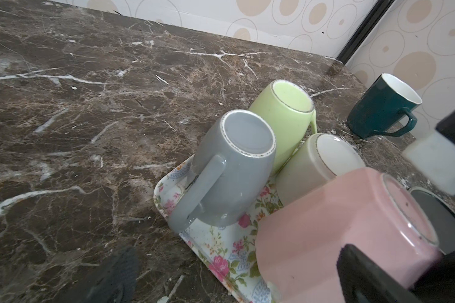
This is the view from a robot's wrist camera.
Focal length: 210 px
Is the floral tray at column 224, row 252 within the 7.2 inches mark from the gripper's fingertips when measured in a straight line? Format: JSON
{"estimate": true}

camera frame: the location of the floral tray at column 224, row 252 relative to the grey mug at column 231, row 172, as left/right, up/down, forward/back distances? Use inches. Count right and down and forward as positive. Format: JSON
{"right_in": -0.3, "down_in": 3.3, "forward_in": 1.7}

